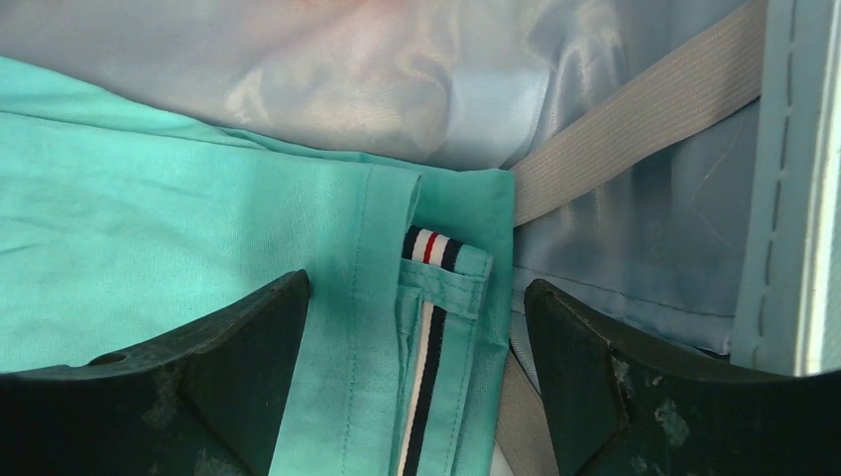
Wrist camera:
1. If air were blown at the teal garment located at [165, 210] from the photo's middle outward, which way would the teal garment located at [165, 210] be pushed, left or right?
left
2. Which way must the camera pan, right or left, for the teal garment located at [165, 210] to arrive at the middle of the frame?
left
